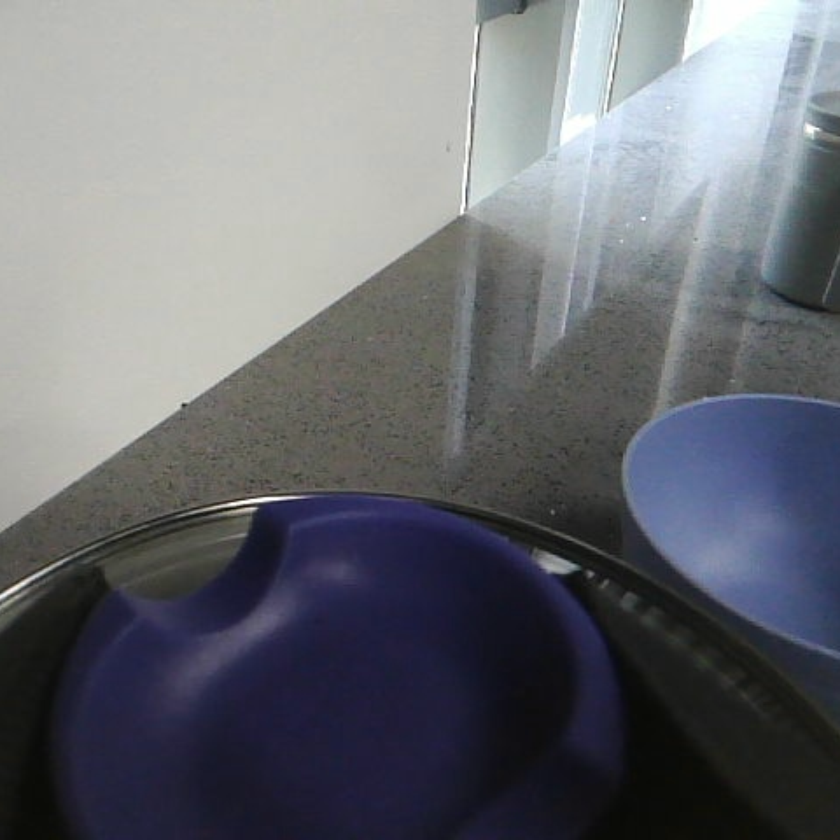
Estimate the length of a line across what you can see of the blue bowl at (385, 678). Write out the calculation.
Actual size ≈ 5.7 cm
Opposite edges: (65, 668), (611, 668)
Size in pixels = 611 - 65 = 546 px
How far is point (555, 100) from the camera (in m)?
1.554
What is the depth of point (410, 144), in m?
0.630
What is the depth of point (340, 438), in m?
0.475
